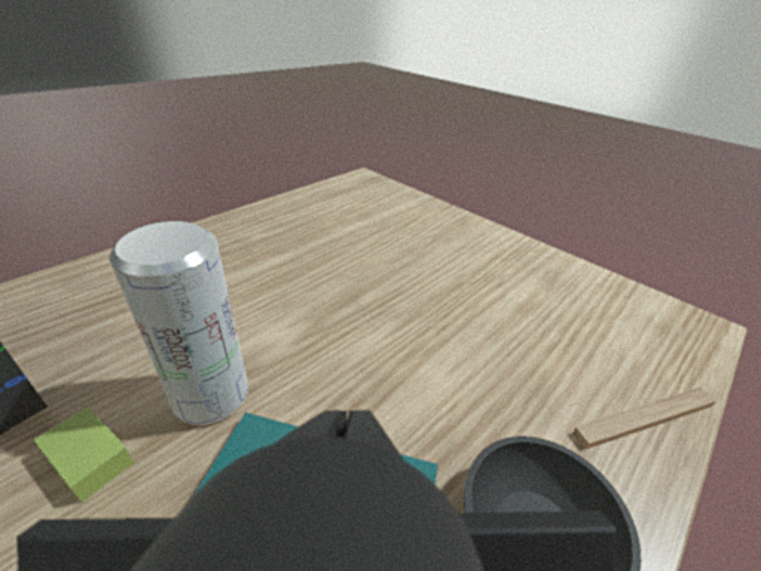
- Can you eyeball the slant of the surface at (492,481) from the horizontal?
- 40 deg
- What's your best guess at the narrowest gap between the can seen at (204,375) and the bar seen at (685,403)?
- 239 mm
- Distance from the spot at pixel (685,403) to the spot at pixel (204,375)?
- 352 mm
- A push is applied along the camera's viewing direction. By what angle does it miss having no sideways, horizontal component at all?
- 53 deg
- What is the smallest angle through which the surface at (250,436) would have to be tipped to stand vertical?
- 90 deg
